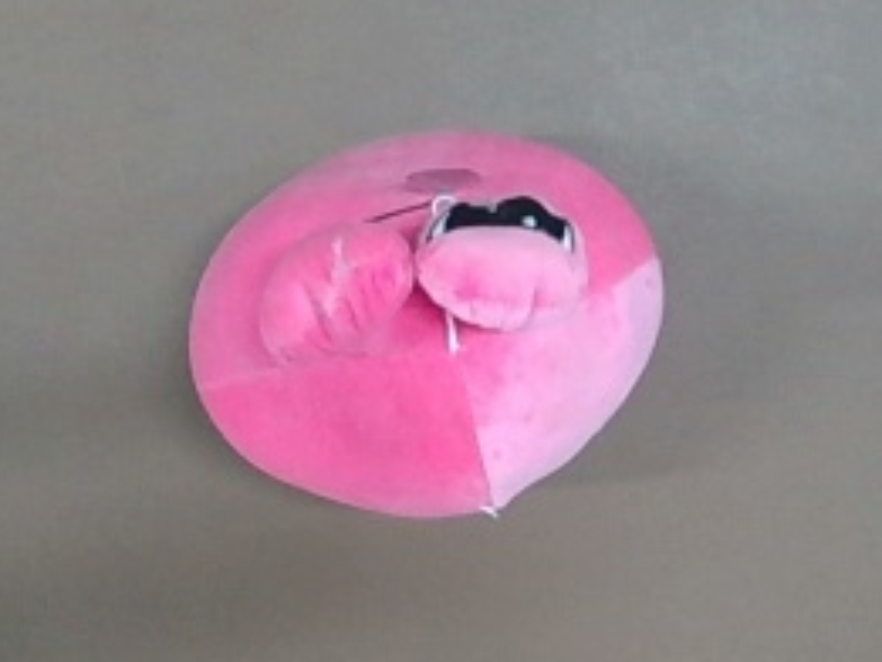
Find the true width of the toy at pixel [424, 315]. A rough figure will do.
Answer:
roughly 18 cm
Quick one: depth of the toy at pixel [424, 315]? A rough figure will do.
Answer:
roughly 44 cm
